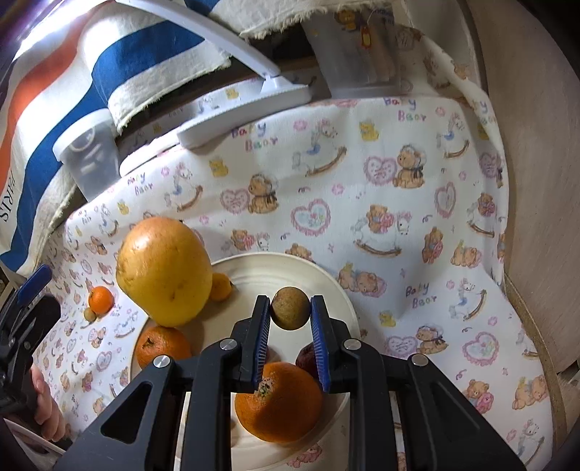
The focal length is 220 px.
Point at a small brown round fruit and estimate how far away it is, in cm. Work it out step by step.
Position in the image: (290, 308)
Endpoints: (290, 286), (290, 330)
Apparent size = 330 - 286 = 44 px
Real size ≈ 2.4 cm
Depth = focal length · real size / apparent size = 220 · 2.4 / 44 = 12.0 cm
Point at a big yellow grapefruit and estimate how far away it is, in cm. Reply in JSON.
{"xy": [165, 270], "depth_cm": 13.6}
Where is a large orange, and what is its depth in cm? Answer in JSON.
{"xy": [279, 402], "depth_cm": 9.0}
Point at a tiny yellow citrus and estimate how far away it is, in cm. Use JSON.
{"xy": [220, 286], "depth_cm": 20.0}
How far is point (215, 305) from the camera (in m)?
0.204
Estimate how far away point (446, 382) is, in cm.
4.7
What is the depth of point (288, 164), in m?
0.177
